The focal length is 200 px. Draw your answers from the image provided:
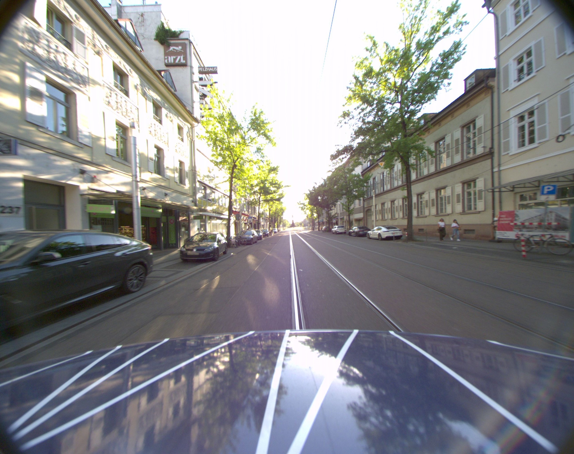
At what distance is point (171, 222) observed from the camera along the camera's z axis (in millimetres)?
16097

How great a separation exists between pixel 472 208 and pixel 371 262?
42.8 ft

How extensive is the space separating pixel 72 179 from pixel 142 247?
218 inches

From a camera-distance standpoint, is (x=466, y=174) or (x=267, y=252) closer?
(x=267, y=252)

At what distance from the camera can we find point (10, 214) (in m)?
6.41

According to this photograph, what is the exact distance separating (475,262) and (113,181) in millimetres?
17153

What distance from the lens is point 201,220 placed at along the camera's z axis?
1822 centimetres

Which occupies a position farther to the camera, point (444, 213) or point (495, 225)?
point (444, 213)

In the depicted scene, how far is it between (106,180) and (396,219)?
28529 millimetres

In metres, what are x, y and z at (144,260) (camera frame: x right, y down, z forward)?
(-4.12, 0.89, 5.78)

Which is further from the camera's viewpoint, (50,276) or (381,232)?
(381,232)

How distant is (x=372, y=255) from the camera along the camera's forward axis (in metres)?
10.9

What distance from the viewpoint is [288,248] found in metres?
15.6

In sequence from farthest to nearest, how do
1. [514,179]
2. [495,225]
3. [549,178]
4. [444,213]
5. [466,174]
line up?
[444,213], [466,174], [495,225], [514,179], [549,178]

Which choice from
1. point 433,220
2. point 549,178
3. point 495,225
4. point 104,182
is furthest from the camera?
point 433,220

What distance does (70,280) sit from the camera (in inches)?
151

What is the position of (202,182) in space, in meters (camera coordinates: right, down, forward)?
(-8.73, -4.75, 20.47)

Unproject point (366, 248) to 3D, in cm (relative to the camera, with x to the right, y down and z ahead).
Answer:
(543, 134, 1399)

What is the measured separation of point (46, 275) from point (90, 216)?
7.40 m

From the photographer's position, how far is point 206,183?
22063mm

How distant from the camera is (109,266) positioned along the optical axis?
466 cm

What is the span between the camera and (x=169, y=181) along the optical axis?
15.2 meters

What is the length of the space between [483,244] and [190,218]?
22203mm
